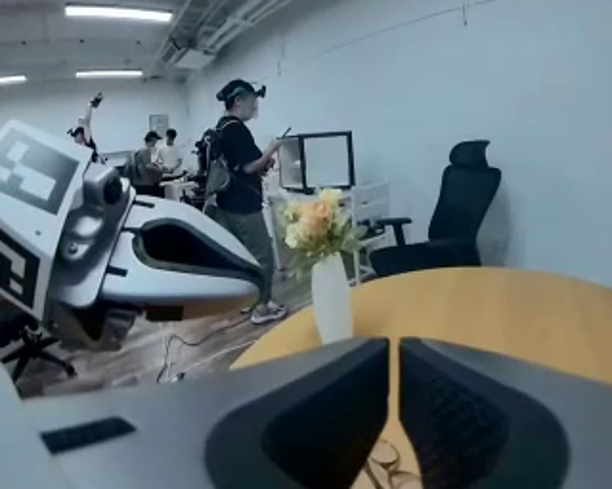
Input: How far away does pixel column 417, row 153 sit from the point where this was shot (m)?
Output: 2.022 metres
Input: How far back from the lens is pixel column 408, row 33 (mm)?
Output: 1756 millimetres
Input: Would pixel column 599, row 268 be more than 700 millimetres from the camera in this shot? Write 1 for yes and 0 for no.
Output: 1
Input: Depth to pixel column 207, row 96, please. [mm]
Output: 5018 millimetres
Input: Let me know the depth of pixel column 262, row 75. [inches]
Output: 135.8 inches
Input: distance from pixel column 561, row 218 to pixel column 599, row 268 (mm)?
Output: 401 millimetres
